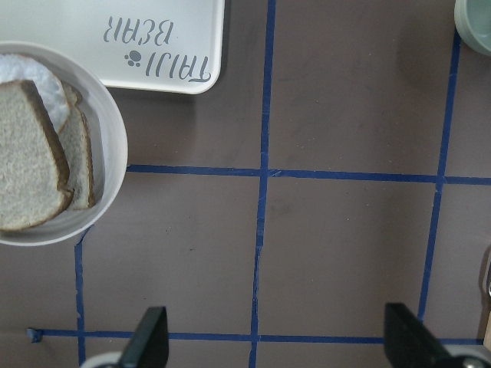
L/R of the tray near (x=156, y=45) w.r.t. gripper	Left.
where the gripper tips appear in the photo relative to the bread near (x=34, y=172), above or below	Below.
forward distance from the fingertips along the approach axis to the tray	300 millimeters.
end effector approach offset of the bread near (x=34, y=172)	166 millimeters.
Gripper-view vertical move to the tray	Up.
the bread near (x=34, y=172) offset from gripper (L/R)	Left: 203 millimeters.
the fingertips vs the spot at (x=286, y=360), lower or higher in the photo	Higher.
